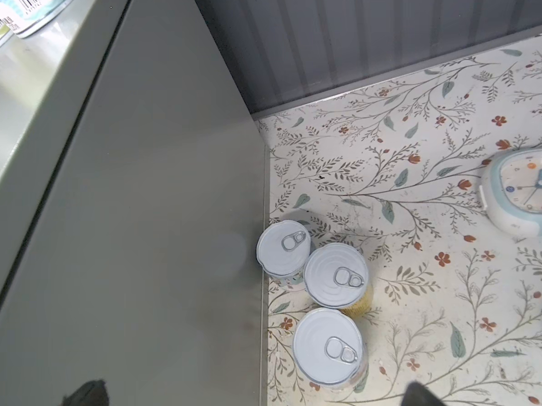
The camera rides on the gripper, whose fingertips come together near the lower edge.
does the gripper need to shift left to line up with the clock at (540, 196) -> no
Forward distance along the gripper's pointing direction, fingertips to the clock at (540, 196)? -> 25.1 cm
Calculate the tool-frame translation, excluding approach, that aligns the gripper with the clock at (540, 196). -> right by 32.3 cm, then down by 3.9 cm
